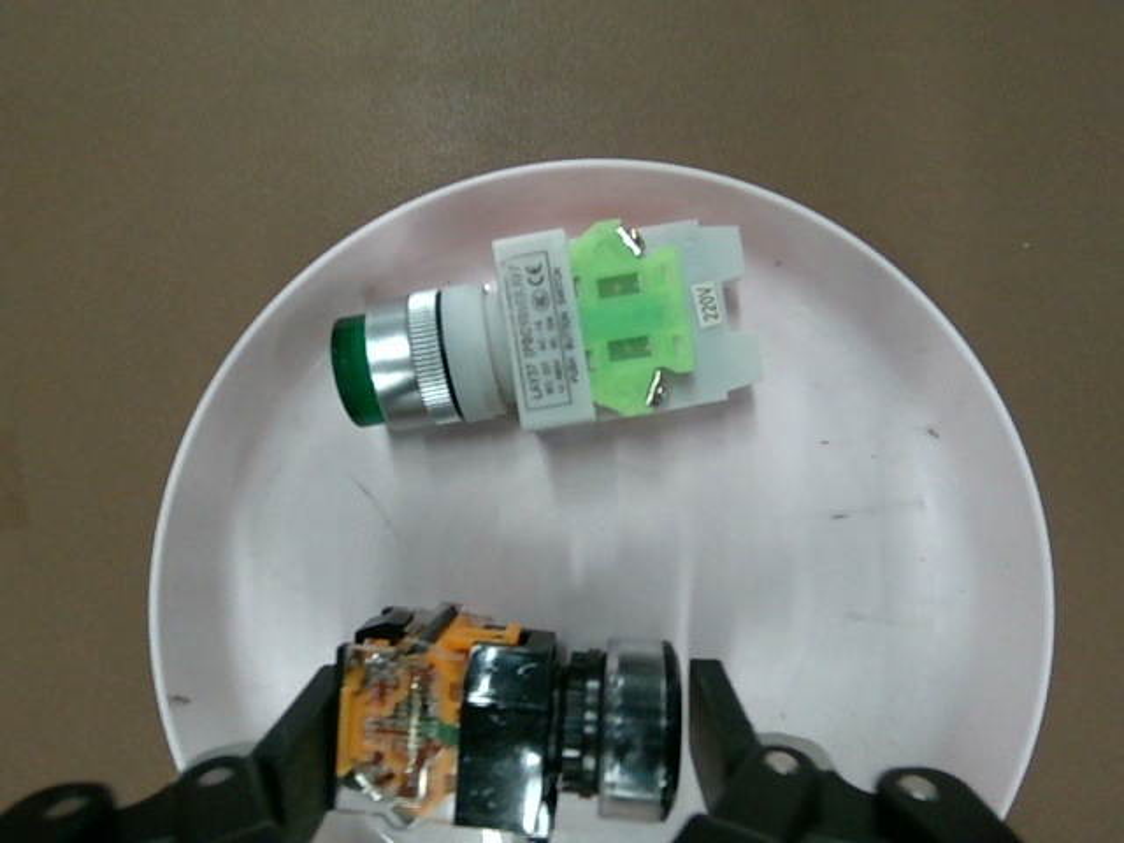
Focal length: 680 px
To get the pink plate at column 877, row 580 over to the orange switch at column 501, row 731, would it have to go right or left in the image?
Left
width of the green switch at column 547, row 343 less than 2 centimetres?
No
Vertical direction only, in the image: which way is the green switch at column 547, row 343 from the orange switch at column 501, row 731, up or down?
Up
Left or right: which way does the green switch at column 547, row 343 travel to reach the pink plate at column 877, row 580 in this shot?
Right
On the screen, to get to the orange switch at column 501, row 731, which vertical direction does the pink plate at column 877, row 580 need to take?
Down
